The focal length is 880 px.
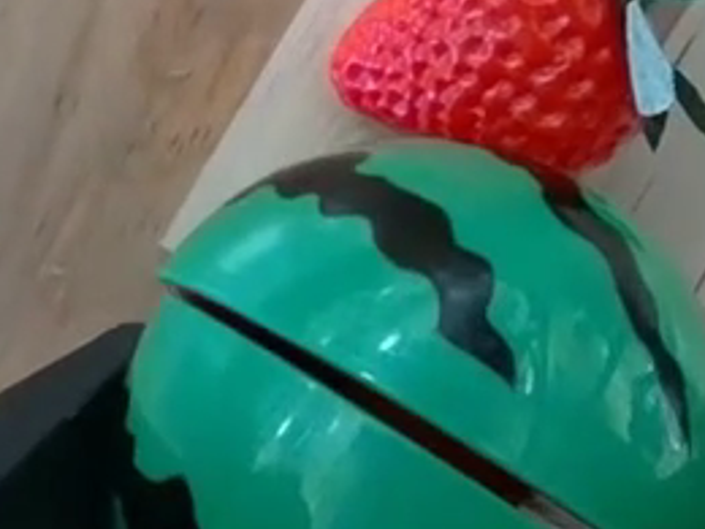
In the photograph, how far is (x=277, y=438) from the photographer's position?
6.7 cm

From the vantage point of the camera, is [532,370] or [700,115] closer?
[532,370]

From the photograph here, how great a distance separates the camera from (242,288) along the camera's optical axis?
0.07 meters

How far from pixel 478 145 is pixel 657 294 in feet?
0.09

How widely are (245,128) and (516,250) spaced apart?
2.00 inches

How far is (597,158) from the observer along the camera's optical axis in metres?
0.10

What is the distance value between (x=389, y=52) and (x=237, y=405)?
47 millimetres

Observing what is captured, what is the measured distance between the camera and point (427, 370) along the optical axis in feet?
0.22

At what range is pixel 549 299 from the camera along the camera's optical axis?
7.0cm

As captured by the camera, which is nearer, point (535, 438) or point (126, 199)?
point (535, 438)

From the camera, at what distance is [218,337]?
0.239 ft

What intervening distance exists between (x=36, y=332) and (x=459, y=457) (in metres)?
0.07

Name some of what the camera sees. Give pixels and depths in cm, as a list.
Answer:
- small toy watermelon (432, 440): 6.8 cm

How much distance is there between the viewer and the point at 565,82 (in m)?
0.09

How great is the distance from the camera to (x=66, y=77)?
0.352 ft

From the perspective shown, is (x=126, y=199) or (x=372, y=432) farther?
(x=126, y=199)

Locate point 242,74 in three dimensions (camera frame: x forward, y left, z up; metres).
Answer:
(0.110, 0.014, 0.024)

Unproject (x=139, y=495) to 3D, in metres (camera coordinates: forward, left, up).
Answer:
(0.073, 0.018, -0.019)
